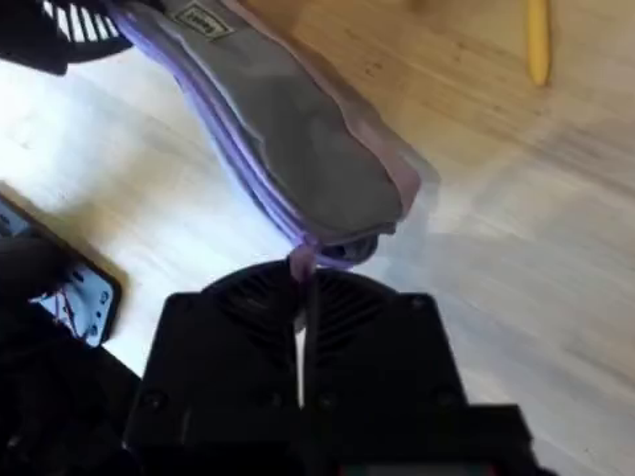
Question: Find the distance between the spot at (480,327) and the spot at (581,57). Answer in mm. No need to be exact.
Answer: roughly 167 mm

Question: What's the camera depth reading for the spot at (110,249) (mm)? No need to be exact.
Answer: roughly 439 mm

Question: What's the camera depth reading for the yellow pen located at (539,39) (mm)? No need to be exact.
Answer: roughly 264 mm

